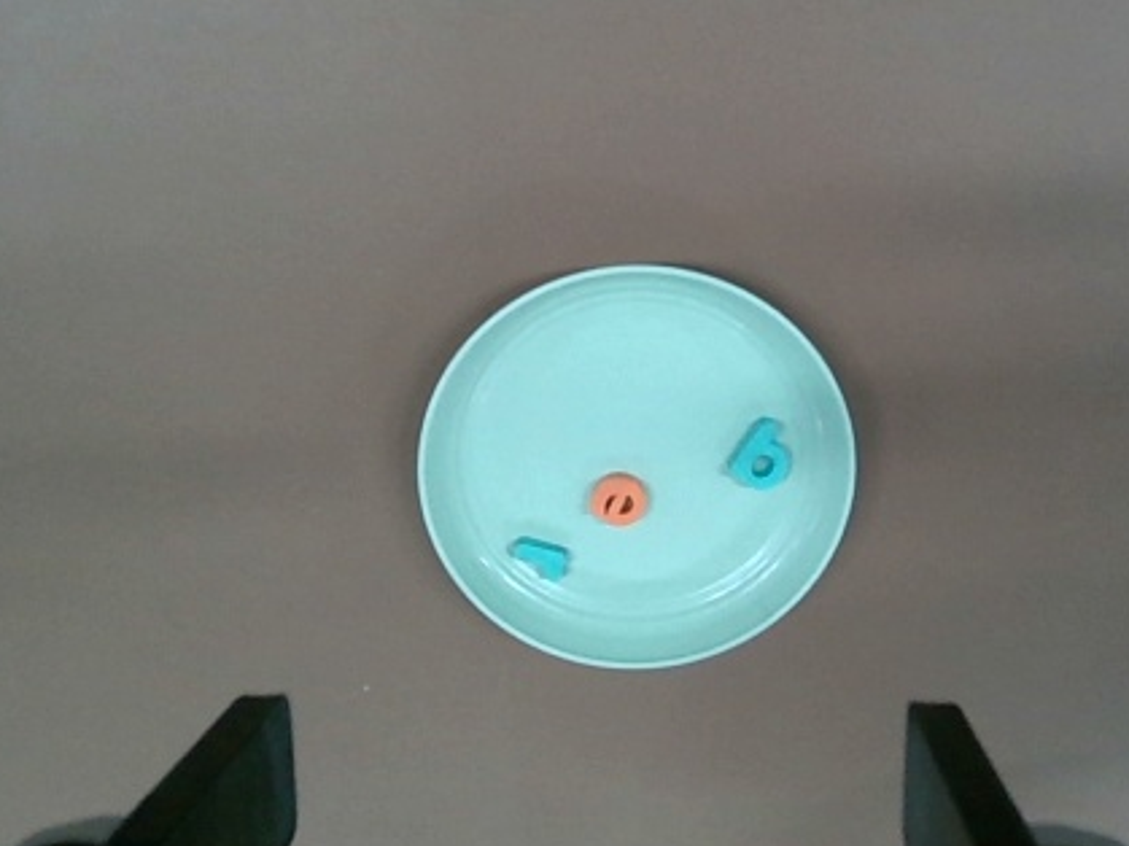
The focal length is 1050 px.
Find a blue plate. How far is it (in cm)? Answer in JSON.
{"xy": [656, 381], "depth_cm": 48.2}
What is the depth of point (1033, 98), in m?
0.46
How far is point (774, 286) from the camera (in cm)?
47.5
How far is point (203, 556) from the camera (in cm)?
50.0
